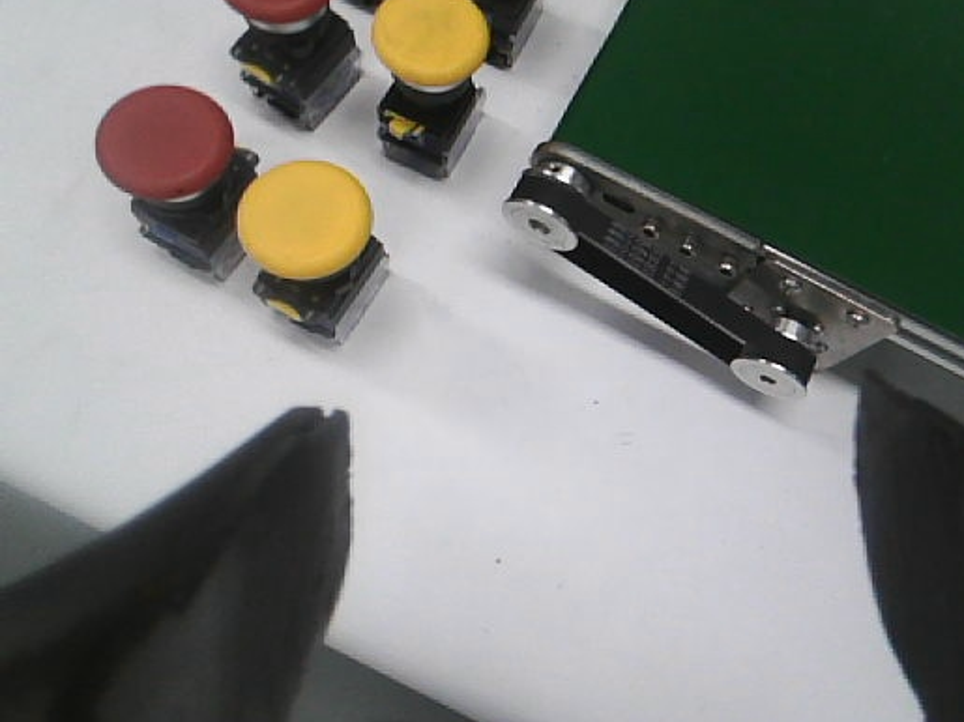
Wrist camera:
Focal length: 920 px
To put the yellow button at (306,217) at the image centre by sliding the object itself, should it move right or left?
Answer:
right
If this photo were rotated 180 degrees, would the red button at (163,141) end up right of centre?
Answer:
yes
